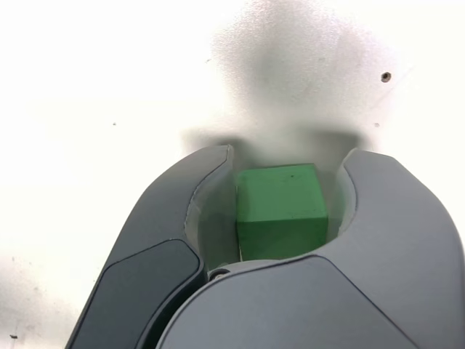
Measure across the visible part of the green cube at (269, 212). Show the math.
Physical size ≈ 3.8 cm
Edge pixels: (237, 215), (325, 208)
Size in the image = √((325 - 237)² + (215 - 208)²) = 88 px
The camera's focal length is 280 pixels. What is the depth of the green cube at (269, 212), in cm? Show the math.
Distance = focal length × physical size / size in the image = 280 × 3.8 / 88 = 12.1 cm
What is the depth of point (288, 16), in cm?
12.0
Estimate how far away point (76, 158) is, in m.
0.165
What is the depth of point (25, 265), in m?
0.215
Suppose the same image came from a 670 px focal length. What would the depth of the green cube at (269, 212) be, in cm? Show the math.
Distance = focal length × physical size / size in the image = 670 × 3.8 / 88 = 28.9 cm
